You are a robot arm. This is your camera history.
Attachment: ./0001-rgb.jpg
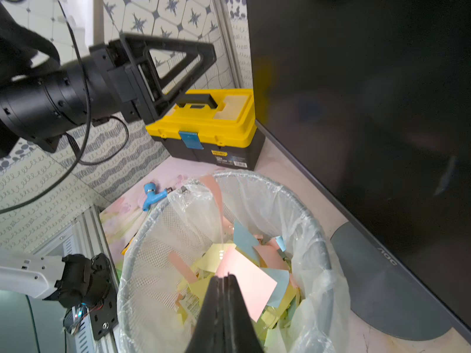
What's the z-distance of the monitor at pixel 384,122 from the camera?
7.3 in

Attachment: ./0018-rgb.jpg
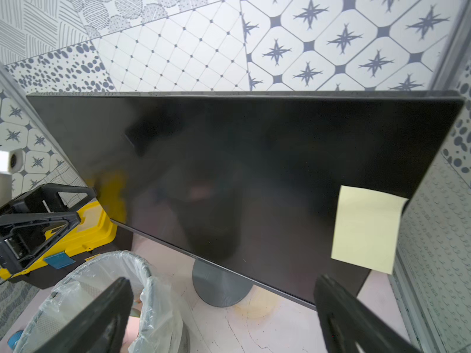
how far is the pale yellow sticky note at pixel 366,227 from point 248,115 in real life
6.2 in

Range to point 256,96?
7.4 in

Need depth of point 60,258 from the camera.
23.0 in

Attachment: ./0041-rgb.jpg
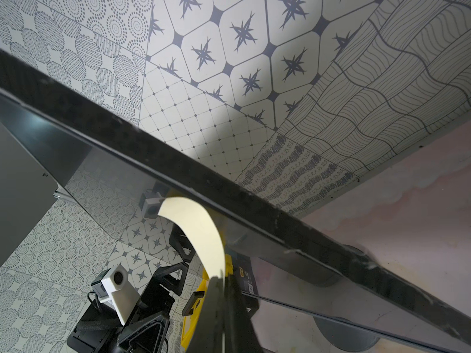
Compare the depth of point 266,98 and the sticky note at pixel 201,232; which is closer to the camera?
the sticky note at pixel 201,232

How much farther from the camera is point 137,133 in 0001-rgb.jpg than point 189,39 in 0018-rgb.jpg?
8.4 in

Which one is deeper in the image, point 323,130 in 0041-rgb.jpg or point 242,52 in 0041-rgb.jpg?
point 323,130 in 0041-rgb.jpg

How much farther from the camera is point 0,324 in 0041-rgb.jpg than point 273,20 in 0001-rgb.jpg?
15.5 in

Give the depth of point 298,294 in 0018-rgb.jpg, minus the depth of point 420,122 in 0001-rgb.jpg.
8.3 in

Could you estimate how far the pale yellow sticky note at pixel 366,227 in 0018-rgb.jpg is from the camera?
8.2 in

